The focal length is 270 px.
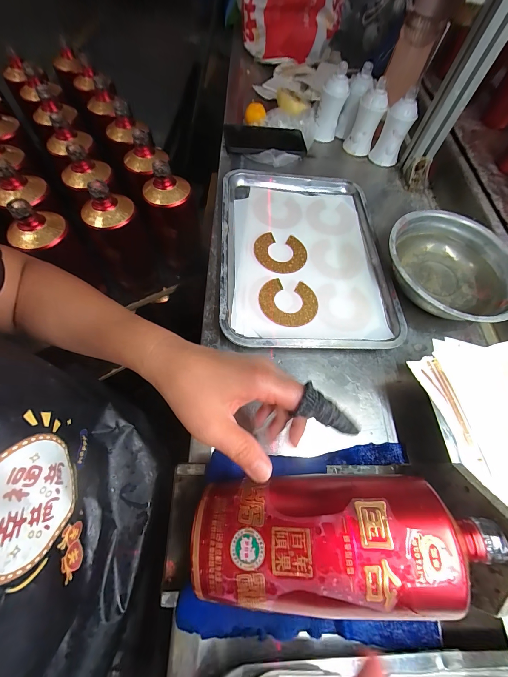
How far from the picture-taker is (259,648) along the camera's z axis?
0.23 metres

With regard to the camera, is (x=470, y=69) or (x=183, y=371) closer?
(x=183, y=371)

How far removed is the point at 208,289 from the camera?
379mm

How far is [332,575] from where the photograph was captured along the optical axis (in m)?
0.16

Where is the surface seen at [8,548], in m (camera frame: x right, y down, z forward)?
(-0.158, 0.136, 0.176)

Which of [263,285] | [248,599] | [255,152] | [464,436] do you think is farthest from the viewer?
[255,152]

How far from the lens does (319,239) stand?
1.507 feet

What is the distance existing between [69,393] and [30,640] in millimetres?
163

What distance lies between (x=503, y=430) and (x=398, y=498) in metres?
0.19

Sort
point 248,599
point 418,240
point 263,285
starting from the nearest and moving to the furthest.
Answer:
point 248,599, point 263,285, point 418,240

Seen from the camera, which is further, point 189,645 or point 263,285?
point 263,285

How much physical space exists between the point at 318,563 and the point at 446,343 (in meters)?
0.28

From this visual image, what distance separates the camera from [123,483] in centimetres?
28.8

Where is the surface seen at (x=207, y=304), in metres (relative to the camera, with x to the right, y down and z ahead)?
(-0.064, -0.047, 0.371)

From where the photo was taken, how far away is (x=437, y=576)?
0.16m

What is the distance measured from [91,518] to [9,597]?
0.237ft

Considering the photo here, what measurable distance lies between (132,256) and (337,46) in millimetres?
1148

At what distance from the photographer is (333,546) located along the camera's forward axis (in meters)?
0.17

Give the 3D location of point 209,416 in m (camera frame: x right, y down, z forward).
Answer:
(-0.031, 0.055, 0.189)

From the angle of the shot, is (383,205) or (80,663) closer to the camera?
(80,663)

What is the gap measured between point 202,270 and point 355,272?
293 mm

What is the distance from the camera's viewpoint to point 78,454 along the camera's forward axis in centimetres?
24.8

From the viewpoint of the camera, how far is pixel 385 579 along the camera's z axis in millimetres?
159
